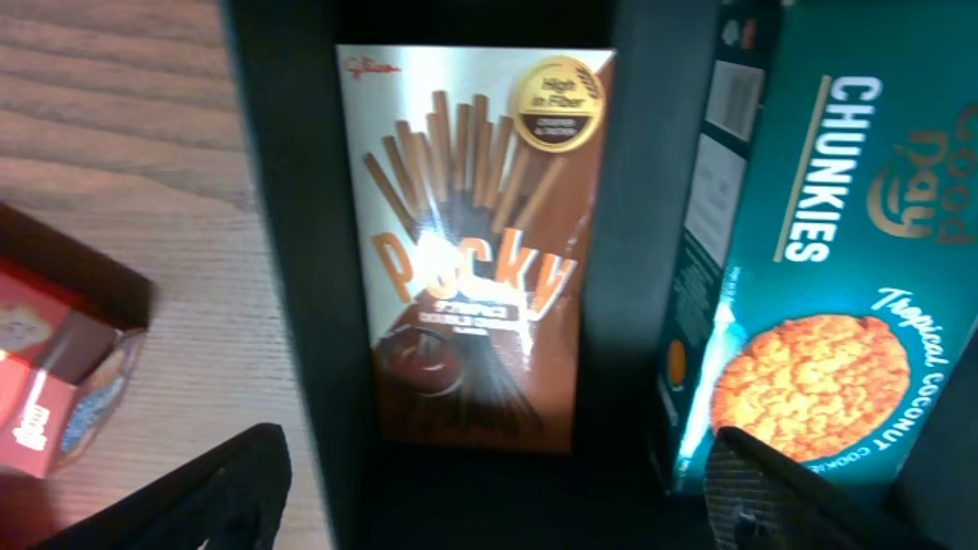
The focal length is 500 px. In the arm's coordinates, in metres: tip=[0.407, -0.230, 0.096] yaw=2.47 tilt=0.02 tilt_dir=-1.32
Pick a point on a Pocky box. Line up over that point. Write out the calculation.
Pocky box: at (477, 119)
Where the gripper would land: (494, 282)
Error right in the picture ~ -0.005 m
Error up in the picture ~ 0.051 m
Picture right, in the arm's axes = (cos(yaw), sin(yaw)) = (cos(2.47), sin(2.47)) = (-0.783, 0.622)
Picture up, in the arm's axes = (-sin(yaw), cos(yaw)) = (-0.622, -0.783)
Move = error right * picture right + error up * picture up = -0.005 * (-0.783, 0.622) + 0.051 * (-0.622, -0.783) = (-0.028, -0.043) m
Target = tip + move = (0.407, -0.230) + (-0.028, -0.043) = (0.379, -0.273) m
Length of the move = sqrt((-0.028)**2 + (-0.043)**2) = 0.051 m
Lined up to begin with (within 0.02 m)? 0.051 >= 0.02, so no
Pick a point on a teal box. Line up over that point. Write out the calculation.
Teal box: at (822, 298)
Where the gripper would land: (494, 282)
Error right in the picture ~ 0.092 m
Error up in the picture ~ 0.008 m, ignoring height (the point only appears below the landing spot because of the viewpoint)
Picture right, in the arm's axes = (cos(yaw), sin(yaw)) = (cos(2.47), sin(2.47)) = (-0.783, 0.622)
Picture up, in the arm's axes = (-sin(yaw), cos(yaw)) = (-0.622, -0.783)
Move = error right * picture right + error up * picture up = 0.092 * (-0.783, 0.622) + 0.008 * (-0.622, -0.783) = (-0.077, 0.051) m
Target = tip + move = (0.407, -0.230) + (-0.077, 0.051) = (0.330, -0.179) m
Length of the move = sqrt((-0.077)**2 + 0.051**2) = 0.092 m
Lined up to begin with (within 0.02 m)? 0.092 >= 0.02, so no
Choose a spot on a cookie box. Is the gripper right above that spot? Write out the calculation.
Cookie box: at (72, 297)
Where the gripper would land: (494, 282)
Error right in the picture ~ -0.170 m
Error up in the picture ~ -0.024 m
Picture right, in the arm's axes = (cos(yaw), sin(yaw)) = (cos(2.47), sin(2.47)) = (-0.783, 0.622)
Picture up, in the arm's axes = (-sin(yaw), cos(yaw)) = (-0.622, -0.783)
Move = error right * picture right + error up * picture up = -0.170 * (-0.783, 0.622) + (-0.024) * (-0.622, -0.783) = (0.148, -0.087) m
Target = tip + move = (0.407, -0.230) + (0.148, -0.087) = (0.555, -0.317) m
Length of the move = sqrt(0.148**2 + (-0.087)**2) = 0.172 m
Lined up (within 0.02 m)? 0.172 >= 0.02, so no
